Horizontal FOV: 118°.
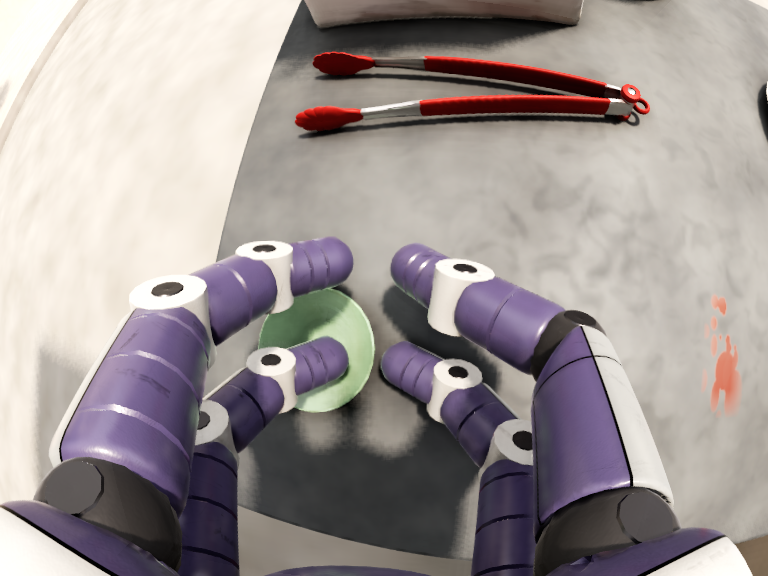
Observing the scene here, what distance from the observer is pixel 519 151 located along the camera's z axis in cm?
24.5

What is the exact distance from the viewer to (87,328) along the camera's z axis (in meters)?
1.249

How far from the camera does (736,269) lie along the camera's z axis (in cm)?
19.1

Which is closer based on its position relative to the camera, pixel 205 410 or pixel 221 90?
pixel 205 410

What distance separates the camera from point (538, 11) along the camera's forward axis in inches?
9.97

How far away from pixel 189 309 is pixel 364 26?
1.090 ft

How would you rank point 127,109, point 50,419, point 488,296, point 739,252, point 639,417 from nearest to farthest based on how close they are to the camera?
1. point 639,417
2. point 488,296
3. point 739,252
4. point 50,419
5. point 127,109

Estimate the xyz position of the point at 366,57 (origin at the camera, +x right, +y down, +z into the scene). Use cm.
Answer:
(-1.4, -19.0, 26.5)

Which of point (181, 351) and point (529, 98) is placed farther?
point (529, 98)

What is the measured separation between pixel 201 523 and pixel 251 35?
187.5 centimetres

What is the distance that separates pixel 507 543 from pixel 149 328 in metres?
0.125

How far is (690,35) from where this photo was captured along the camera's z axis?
22.9cm

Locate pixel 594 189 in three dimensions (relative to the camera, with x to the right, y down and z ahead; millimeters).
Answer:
(149, -70, 228)

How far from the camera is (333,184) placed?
270 millimetres

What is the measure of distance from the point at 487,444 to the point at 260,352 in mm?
121

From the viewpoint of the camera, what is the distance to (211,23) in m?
1.492

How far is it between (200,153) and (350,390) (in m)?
1.387

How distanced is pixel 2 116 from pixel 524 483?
4.943 meters

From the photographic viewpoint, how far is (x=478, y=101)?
236mm

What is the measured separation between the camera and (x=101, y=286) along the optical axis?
1268 mm

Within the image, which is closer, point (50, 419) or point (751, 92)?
point (751, 92)

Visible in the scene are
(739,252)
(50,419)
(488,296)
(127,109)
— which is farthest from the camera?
(127,109)

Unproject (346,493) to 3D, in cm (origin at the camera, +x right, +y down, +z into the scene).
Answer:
(-2.5, 13.9, 22.4)
